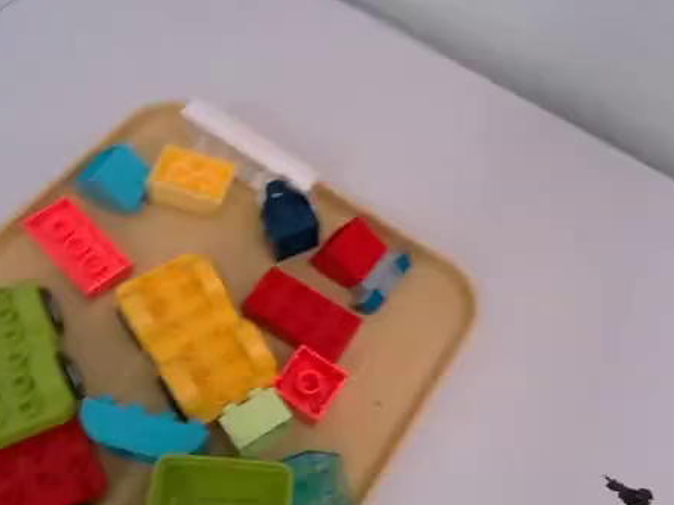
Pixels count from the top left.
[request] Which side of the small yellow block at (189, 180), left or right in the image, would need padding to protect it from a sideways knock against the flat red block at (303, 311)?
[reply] Right
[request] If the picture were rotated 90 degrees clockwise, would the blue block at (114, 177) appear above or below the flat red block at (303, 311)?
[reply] Above
